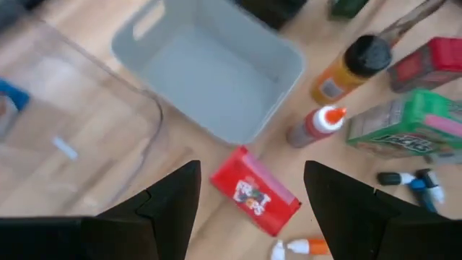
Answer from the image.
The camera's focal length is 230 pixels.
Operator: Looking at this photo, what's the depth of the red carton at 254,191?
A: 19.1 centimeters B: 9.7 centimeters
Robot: A
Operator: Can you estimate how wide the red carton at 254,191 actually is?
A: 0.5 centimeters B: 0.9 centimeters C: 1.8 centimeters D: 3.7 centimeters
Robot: D
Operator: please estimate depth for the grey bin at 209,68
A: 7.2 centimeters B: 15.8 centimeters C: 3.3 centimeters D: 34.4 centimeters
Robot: D
